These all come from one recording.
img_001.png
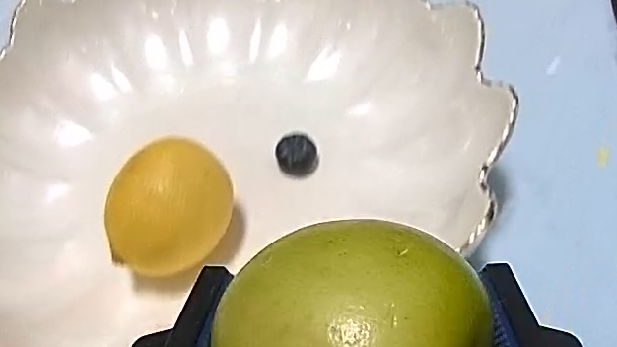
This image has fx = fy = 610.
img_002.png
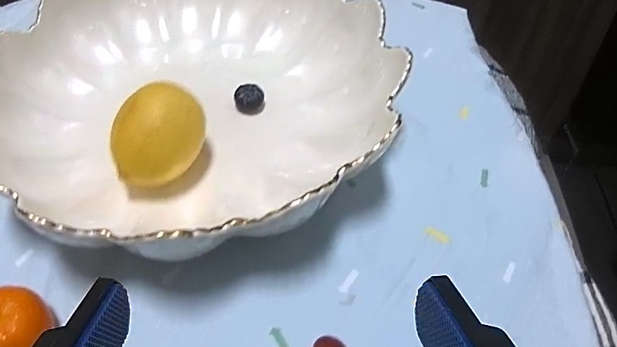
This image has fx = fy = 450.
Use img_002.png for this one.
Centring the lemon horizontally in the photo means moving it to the right.
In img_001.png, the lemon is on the left.
